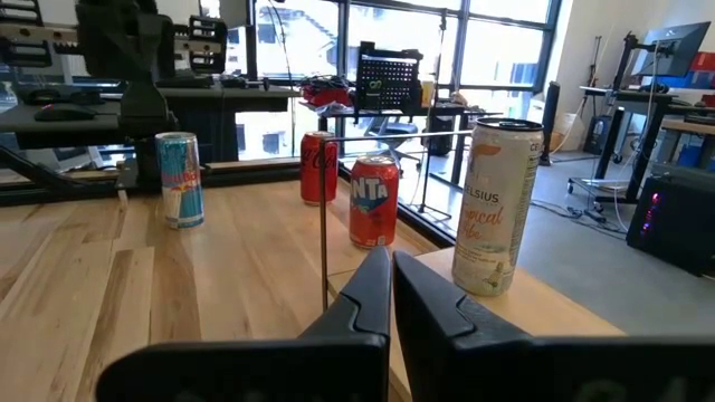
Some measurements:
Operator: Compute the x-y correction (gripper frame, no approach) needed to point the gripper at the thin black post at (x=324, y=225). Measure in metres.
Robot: Left by 0.048 m / down by 0.082 m.
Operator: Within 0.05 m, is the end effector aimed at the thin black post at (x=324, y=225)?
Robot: No.
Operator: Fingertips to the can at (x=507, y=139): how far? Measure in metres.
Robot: Approx. 0.210 m.
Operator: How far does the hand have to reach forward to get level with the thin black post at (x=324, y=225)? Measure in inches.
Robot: Approx. 8.3 in.
